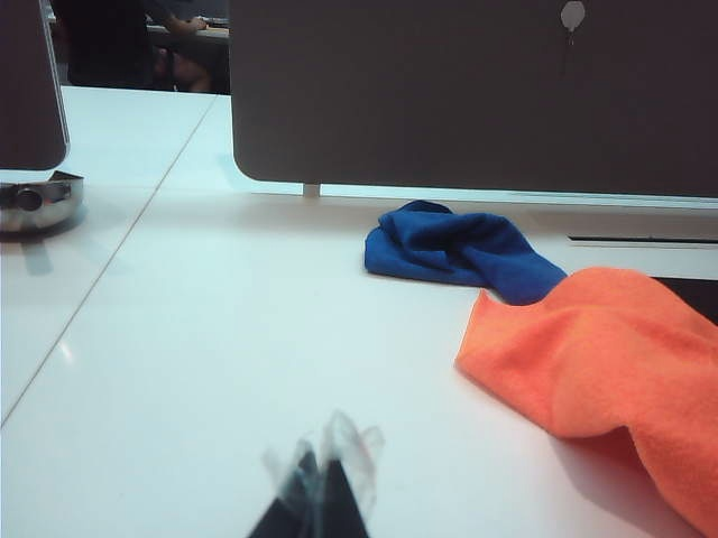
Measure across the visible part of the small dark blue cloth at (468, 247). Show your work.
True size ~ 7.7 cm
Endpoints: (460, 284), (476, 213)
Apparent size = sqrt((476 - 460)**2 + (284 - 213)**2) = 73 px
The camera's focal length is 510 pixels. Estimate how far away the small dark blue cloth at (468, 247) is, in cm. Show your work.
Distance from the camera = focal length * true size / apparent size = 510 * 7.7 / 73 = 53.8 cm
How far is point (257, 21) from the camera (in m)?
0.583
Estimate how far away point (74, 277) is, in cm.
45.8
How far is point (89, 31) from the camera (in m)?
2.693
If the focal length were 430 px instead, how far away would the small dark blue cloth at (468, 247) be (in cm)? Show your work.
Distance from the camera = focal length * true size / apparent size = 430 * 7.7 / 73 = 45.4 cm
